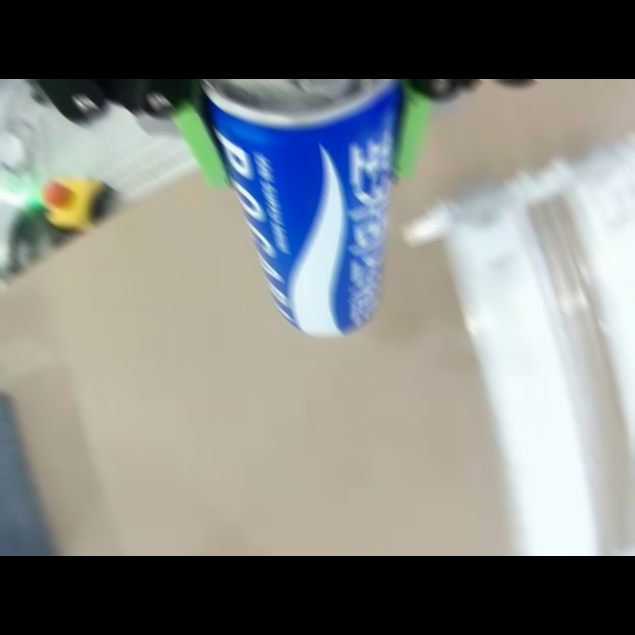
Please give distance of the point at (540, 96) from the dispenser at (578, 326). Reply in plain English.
Going straight from the point at (540, 96) to the dispenser at (578, 326) covers 8.6 in.

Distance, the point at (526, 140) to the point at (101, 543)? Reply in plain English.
In the real scene, the point at (526, 140) and the point at (101, 543) are separated by 26.6 in, point to point.

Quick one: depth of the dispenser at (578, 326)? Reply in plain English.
In camera coordinates, the dispenser at (578, 326) has a depth of 14.8 in.

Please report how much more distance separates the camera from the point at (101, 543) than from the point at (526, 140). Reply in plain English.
Measured from the camera, the point at (101, 543) sits behind the point at (526, 140) by 5.8 in.

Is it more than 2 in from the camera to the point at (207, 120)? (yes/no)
yes

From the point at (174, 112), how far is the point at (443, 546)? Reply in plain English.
The segment joining the point at (174, 112) and the point at (443, 546) has a length of 17.2 in.

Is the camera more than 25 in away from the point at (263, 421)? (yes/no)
no

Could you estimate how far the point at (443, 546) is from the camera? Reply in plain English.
The camera sees the point at (443, 546) at a depth of 16.2 in.

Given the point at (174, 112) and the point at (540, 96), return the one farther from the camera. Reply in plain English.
Ranking the point at (174, 112) and the point at (540, 96) by depth, the farther comes out as the point at (540, 96).

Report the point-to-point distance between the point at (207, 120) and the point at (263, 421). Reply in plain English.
The distance separating the point at (207, 120) and the point at (263, 421) is roughly 15.4 in.

